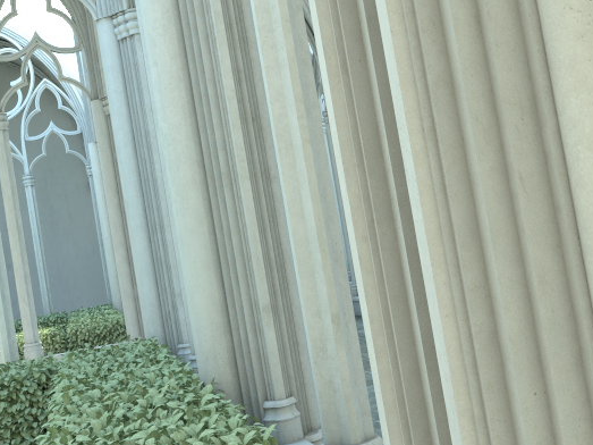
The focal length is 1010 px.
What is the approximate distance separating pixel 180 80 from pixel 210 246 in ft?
2.94

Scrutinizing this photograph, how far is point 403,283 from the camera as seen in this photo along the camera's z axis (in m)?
1.99

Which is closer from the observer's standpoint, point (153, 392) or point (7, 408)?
point (153, 392)

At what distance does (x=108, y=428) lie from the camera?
4.59 metres

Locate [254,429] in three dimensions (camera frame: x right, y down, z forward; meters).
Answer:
(-0.16, 0.77, 3.80)

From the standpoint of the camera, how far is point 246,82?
208 inches

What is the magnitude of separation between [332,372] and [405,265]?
6.10 ft

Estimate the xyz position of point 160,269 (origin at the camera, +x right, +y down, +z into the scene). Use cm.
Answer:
(-131, 45, 971)

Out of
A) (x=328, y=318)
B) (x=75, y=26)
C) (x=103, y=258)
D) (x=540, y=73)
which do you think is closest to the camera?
(x=540, y=73)

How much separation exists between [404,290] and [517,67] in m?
0.59

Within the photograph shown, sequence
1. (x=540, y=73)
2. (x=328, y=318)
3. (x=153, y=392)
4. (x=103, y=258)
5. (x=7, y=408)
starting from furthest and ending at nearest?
(x=103, y=258) → (x=7, y=408) → (x=153, y=392) → (x=328, y=318) → (x=540, y=73)

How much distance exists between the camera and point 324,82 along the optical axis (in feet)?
6.69

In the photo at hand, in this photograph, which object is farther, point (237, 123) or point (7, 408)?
point (7, 408)

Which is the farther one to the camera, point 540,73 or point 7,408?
point 7,408

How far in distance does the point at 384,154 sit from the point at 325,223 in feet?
5.90

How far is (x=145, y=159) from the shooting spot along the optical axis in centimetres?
974

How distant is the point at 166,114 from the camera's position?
17.5 feet

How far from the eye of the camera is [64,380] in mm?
6457

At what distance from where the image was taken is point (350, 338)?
3800 mm

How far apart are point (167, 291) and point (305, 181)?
6107 mm

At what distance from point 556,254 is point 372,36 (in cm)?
64

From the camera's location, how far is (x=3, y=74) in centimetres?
2645

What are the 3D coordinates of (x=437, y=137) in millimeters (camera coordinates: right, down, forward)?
(222, -134, 1592)
